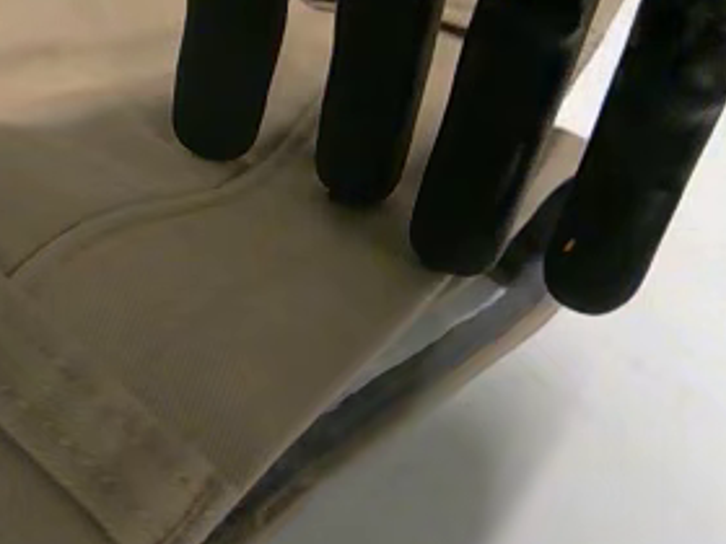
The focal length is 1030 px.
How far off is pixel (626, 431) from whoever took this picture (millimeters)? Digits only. 353
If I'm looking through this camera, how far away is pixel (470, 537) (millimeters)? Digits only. 302
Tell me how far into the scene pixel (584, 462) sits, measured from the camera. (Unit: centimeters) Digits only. 33.7
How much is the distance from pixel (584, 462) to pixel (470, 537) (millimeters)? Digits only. 55
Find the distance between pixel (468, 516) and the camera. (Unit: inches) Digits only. 12.1
